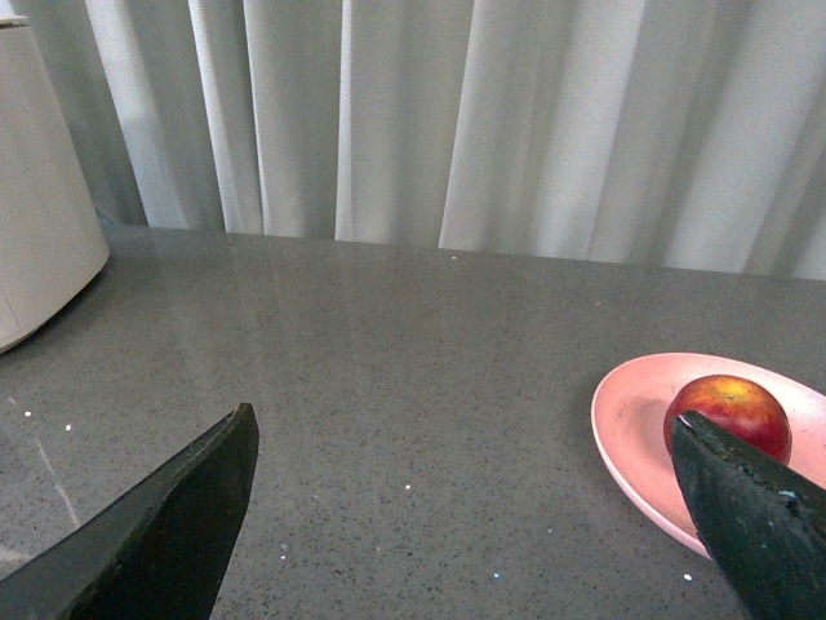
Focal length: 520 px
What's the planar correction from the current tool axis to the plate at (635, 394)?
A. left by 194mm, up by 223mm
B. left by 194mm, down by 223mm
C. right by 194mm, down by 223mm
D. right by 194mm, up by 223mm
C
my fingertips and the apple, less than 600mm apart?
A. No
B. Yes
B
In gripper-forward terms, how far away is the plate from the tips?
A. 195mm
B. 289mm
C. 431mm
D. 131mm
B
